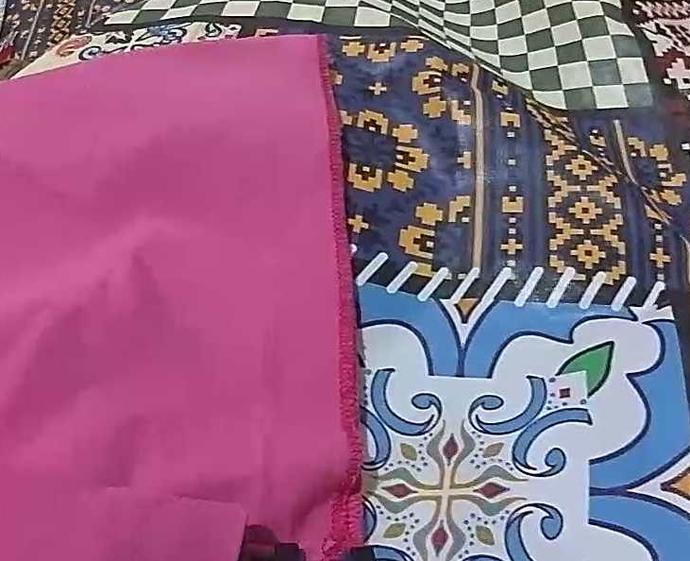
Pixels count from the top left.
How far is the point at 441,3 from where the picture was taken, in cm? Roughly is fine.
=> Somewhere near 32 cm.
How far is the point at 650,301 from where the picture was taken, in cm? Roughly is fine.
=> Somewhere near 16 cm.
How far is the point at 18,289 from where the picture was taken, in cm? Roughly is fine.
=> Somewhere near 16 cm.
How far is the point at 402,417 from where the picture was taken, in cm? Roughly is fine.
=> Somewhere near 16 cm.
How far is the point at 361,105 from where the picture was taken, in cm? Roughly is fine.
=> Somewhere near 22 cm.
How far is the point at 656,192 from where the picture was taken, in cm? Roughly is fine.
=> Somewhere near 21 cm.
